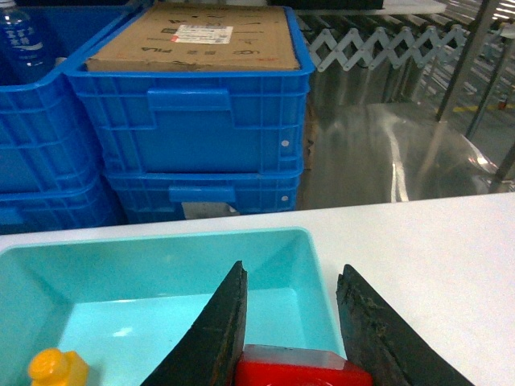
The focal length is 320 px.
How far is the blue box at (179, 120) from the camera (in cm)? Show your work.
Real size ≈ 30.3 cm
Opposite edges: (101, 143), (308, 85)
Apparent size = √((308 − 101)² + (143 − 85)²) = 215 px
Depth = focal length × real size ÷ apparent size = 320 × 30.3 ÷ 215 = 45.1 cm
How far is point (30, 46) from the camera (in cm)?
61.8
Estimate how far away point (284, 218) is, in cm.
49.5
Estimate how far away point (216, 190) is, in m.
0.499
